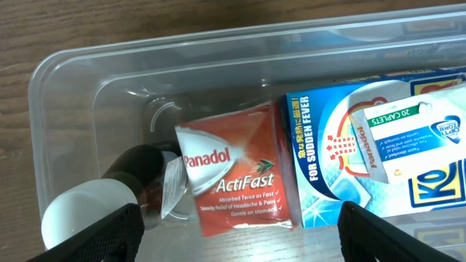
Along the line the hand is pointing, how far ahead of the fingertips does the white caplet box at pixel x=410, y=128 lie?
a. 2.3 cm
b. 6.2 cm
c. 10.4 cm
d. 3.8 cm
b.

I want to know the distance between the gripper fingertips and the red panadol pack at pixel x=231, y=143.
a. 2.0 cm
b. 1.1 cm
c. 7.1 cm
d. 3.8 cm
c.

In the left-right direction, how far is the white caplet box at pixel x=410, y=128 from the fingers?
a. left 11.1 cm
b. right 11.1 cm
b.

